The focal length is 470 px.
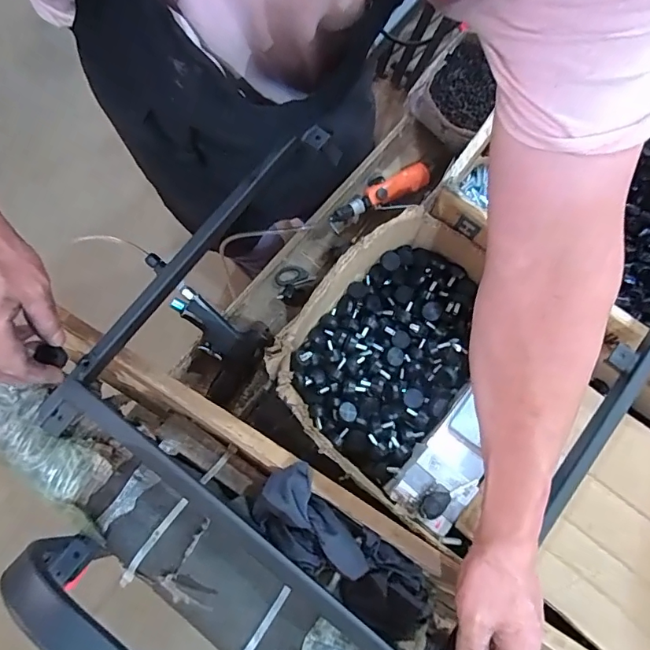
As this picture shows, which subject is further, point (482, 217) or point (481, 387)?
point (482, 217)

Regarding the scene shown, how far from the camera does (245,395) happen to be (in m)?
0.76

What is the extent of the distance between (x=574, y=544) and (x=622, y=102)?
50.2cm

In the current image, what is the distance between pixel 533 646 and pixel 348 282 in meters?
0.47

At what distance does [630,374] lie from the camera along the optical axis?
0.52m

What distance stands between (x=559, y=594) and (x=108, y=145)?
1.76m

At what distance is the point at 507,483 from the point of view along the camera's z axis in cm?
40.5

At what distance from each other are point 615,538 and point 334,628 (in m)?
0.34

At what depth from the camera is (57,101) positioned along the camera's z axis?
58.89 inches

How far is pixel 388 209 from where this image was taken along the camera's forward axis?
2.630 feet

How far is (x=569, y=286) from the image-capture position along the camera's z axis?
33.9 centimetres

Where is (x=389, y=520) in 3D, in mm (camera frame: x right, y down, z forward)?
(72, 219, 524)

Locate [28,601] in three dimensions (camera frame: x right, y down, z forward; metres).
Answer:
(-0.211, 0.197, 0.333)

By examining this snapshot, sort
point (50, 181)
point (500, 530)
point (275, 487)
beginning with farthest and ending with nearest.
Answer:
point (50, 181) > point (275, 487) > point (500, 530)

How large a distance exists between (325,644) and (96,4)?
58.5 centimetres

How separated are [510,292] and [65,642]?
0.40 m

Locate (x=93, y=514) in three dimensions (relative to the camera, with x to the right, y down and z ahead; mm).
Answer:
(-243, 198, 489)

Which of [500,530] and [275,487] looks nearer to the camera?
[500,530]

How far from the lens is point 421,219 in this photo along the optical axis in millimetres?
641

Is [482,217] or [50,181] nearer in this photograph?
[482,217]

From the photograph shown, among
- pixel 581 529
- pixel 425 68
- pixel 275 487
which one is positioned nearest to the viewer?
pixel 275 487

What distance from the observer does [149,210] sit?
5.502 feet

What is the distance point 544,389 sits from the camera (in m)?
0.36
